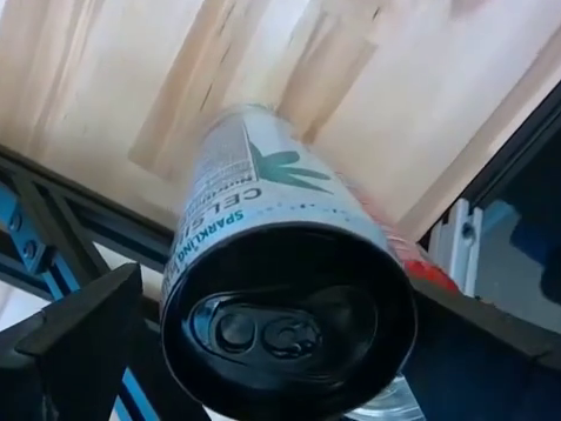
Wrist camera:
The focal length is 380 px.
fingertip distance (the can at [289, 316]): 1 inch
